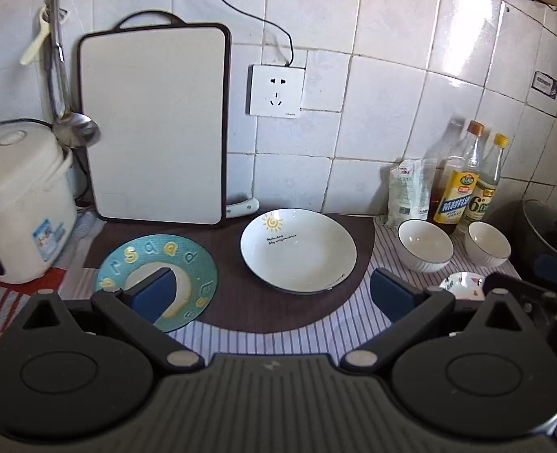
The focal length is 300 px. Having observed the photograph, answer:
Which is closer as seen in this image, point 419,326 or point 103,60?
point 419,326

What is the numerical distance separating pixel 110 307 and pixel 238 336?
36.3cm

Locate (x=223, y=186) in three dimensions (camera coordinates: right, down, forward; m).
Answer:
(-0.101, -0.073, 0.546)

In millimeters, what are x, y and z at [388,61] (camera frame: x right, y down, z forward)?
(198, -287, 456)

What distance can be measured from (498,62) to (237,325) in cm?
70.7

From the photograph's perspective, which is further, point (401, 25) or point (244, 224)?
point (244, 224)

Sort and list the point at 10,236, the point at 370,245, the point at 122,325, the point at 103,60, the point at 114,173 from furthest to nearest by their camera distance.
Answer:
the point at 370,245
the point at 114,173
the point at 103,60
the point at 10,236
the point at 122,325

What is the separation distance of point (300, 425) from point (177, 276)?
470 mm

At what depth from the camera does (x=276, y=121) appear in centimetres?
52.7

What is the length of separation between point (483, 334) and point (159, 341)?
0.08m

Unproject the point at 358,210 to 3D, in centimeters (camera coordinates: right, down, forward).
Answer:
(18.0, -3.5, 67.0)

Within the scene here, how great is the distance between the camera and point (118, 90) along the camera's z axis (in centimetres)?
42.9

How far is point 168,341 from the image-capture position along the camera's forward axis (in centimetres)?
6.9

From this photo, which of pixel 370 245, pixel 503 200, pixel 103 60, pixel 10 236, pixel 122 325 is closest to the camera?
pixel 122 325

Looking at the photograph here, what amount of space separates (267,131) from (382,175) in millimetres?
262

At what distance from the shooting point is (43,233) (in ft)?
1.31

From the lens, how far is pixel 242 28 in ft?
1.35

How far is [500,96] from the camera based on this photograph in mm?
488

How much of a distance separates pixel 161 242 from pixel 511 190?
0.88 meters

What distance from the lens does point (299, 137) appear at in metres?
0.55

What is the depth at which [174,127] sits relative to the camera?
1.557 feet

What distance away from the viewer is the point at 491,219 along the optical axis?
722 millimetres

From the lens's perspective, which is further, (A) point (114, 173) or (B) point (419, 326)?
(A) point (114, 173)
